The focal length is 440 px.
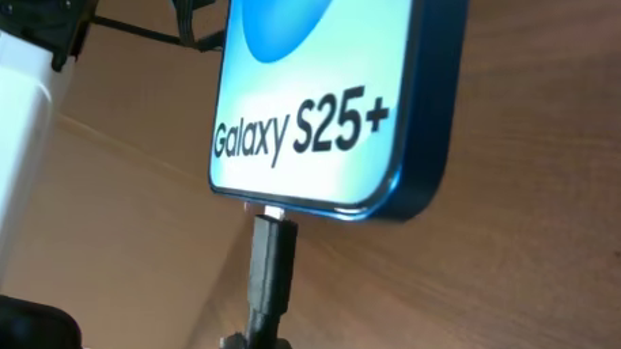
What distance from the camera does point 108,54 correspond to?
769 millimetres

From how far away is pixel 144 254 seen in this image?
84.9 centimetres

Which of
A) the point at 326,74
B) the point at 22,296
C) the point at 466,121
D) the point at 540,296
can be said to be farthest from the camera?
the point at 22,296

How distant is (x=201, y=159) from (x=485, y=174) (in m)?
0.572

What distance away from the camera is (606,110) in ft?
1.283

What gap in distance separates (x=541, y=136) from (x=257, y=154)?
1.344 ft

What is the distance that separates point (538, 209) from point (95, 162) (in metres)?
0.709

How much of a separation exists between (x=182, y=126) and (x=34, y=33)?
65.6 centimetres

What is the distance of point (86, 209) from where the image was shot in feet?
2.583

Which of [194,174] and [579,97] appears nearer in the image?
[579,97]

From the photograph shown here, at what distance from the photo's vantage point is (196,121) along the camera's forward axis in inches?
33.88

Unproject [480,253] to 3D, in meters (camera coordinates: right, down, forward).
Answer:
(0.157, 0.074, 0.426)

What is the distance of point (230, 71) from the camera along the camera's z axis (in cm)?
10.9

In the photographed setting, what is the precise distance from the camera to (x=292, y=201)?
0.073 meters

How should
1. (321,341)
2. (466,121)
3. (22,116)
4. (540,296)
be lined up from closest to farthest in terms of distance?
(22,116)
(540,296)
(466,121)
(321,341)

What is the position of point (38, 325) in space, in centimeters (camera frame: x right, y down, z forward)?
(-18.7, 10.3, 27.9)

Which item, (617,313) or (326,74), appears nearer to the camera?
(326,74)

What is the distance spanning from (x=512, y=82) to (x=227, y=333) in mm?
597

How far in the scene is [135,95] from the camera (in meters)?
0.799

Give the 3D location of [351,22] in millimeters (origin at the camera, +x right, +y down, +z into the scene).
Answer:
(6, -22, 67)

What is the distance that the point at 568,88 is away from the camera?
430 millimetres

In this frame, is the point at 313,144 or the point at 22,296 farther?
the point at 22,296

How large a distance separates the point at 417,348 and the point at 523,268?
12.6 cm
